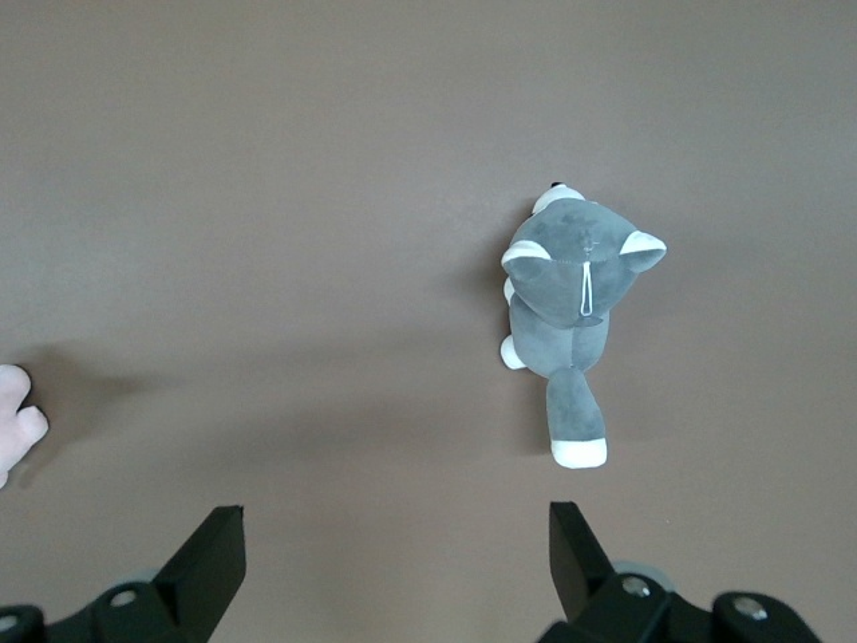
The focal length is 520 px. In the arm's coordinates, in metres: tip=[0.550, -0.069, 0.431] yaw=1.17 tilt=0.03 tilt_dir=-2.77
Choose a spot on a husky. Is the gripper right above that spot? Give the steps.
Husky: at (576, 287)
Going straight down, the gripper lands at: (427, 339)
Gap right in the picture ~ 0.131 m
Gap up in the picture ~ 0.063 m
Picture right, in the arm's axes = (cos(yaw), sin(yaw)) = (cos(1.17), sin(1.17)) = (0.390, 0.921)
Picture up, in the arm's axes = (-sin(yaw), cos(yaw)) = (-0.921, 0.390)
Move = gap right * picture right + gap up * picture up = 0.131 * (0.390, 0.921) + 0.063 * (-0.921, 0.390) = (-0.007, 0.145) m
Target = tip + move = (0.550, -0.069) + (-0.007, 0.145) = (0.543, 0.076) m
Length of the move = sqrt((-0.007)**2 + 0.145**2) = 0.145 m
Lined up (within 0.02 m)? 0.145 >= 0.02, so no
